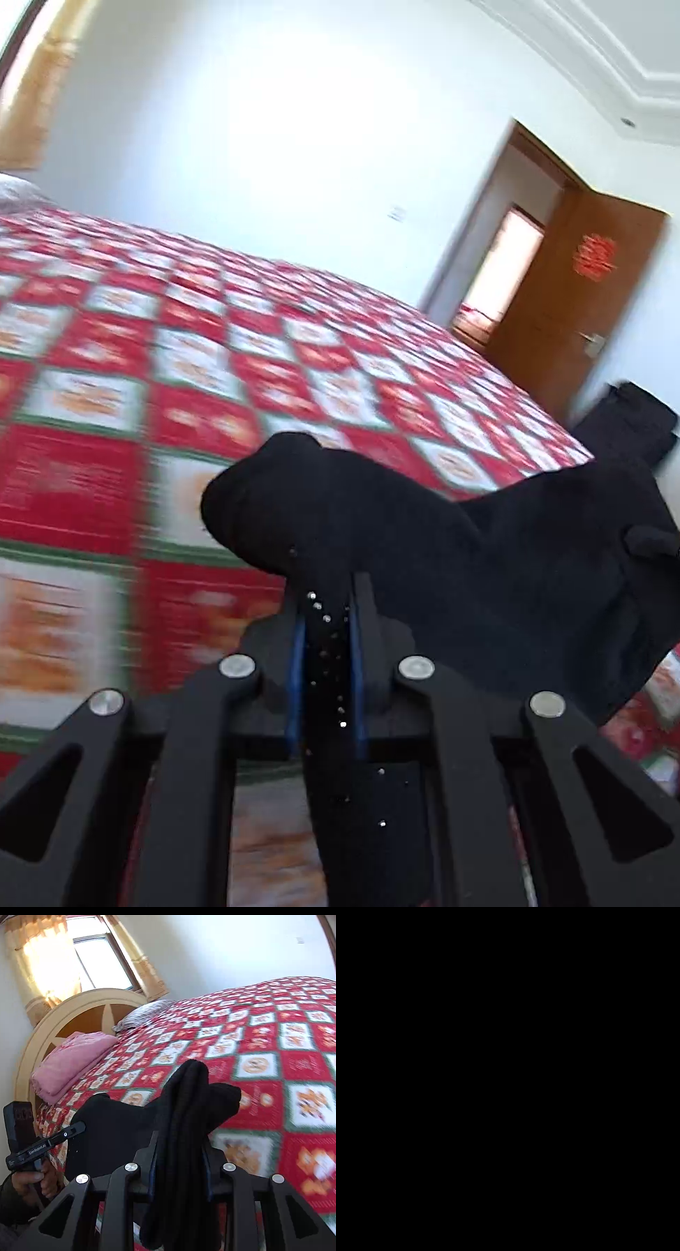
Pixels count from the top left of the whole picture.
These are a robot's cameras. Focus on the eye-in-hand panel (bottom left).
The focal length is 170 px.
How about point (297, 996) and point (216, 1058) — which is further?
point (297, 996)

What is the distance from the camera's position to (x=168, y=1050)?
21.06 inches

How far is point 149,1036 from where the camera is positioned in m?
0.791

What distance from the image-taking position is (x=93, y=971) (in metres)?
1.366

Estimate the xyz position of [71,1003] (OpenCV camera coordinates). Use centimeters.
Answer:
(-82.5, -68.3, 109.5)

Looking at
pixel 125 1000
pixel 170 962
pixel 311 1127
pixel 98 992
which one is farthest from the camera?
pixel 170 962

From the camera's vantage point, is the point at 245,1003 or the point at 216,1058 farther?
the point at 245,1003

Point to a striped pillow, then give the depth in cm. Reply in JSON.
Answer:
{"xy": [144, 1014], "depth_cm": 132.4}

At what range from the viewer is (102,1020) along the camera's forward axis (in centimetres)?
136.2

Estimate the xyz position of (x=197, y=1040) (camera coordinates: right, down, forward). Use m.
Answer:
(0.094, -0.138, 0.515)

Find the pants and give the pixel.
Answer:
[192,1101]

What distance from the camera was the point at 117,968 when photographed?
63.65 inches

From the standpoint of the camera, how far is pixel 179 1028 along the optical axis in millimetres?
673

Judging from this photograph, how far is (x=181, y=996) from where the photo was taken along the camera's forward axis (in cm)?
231.1

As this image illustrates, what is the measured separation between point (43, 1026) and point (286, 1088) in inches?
56.11

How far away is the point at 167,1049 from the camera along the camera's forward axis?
544 millimetres

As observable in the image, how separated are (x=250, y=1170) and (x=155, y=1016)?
1304 mm

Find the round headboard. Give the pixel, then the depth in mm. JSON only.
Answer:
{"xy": [69, 1016], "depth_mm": 1105}

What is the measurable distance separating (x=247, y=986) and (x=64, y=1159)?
151.3 cm

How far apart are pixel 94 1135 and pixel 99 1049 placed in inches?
31.93

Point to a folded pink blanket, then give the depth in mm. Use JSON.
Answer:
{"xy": [75, 1061], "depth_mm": 799}
